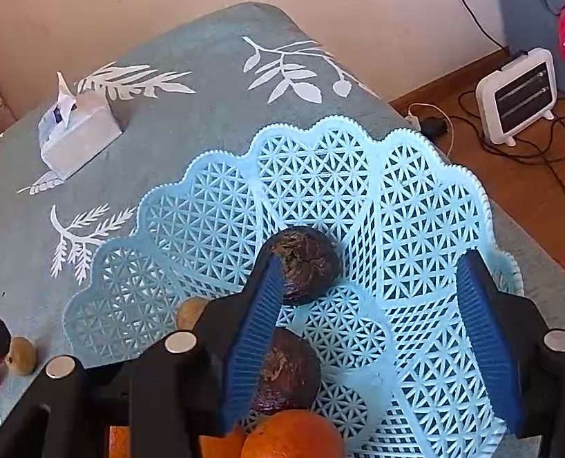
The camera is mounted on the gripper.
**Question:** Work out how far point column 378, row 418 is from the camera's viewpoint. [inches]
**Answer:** It's about 6 in away.

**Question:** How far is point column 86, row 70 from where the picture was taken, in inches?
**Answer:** The depth is 45 in.

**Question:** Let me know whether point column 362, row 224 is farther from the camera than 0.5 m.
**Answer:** no

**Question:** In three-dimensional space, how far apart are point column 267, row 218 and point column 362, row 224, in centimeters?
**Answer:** Estimated: 6 cm.

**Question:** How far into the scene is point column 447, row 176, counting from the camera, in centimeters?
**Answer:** Point column 447, row 176 sits about 15 cm away.

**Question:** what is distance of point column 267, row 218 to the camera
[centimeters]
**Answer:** Roughly 24 cm.

